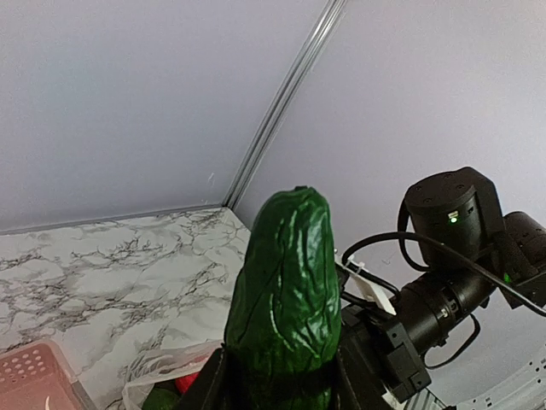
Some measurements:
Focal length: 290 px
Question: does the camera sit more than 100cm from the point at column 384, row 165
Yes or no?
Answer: No.

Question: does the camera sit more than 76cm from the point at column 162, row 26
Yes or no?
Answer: No.

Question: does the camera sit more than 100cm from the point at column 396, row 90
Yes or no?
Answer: No.

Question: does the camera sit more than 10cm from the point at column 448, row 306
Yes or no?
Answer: Yes.

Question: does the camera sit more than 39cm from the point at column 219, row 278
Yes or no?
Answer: Yes.

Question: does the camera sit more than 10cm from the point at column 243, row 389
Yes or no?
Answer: No.

